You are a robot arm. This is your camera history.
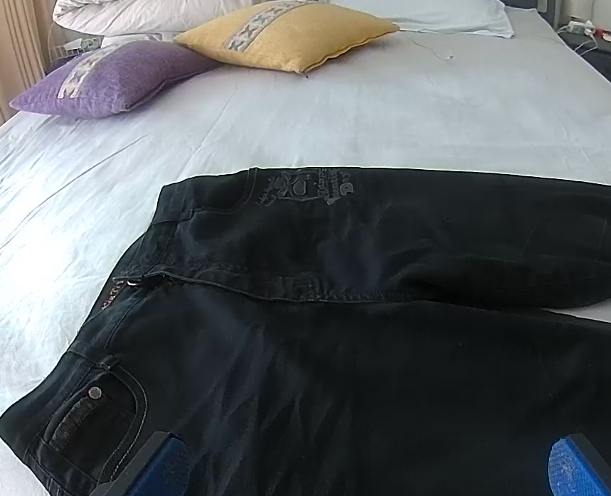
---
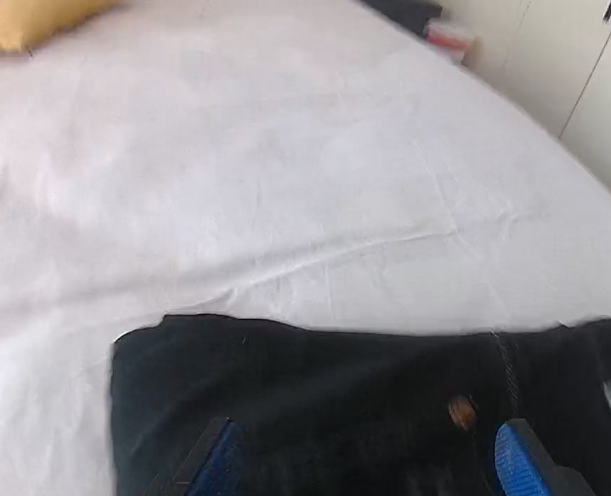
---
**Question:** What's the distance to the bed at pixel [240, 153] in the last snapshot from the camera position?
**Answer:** It's about 16.7 inches away.

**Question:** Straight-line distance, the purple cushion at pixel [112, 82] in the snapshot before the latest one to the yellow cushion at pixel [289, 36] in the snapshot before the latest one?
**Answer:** Just about 16.2 inches.

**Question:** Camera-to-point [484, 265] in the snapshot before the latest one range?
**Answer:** The depth is 14.0 inches.

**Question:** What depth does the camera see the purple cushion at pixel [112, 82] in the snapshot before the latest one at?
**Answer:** Approximately 34.3 inches.

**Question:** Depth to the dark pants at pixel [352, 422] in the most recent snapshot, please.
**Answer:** Approximately 7.9 inches.

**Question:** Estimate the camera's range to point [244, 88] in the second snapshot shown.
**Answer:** I'd estimate 21.5 inches.

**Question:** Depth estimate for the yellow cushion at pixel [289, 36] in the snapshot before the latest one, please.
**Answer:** 37.2 inches, roughly.

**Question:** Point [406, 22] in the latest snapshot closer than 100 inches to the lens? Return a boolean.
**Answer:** true

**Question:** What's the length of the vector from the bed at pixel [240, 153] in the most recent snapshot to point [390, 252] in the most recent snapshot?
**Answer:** Looks like 7.2 inches.

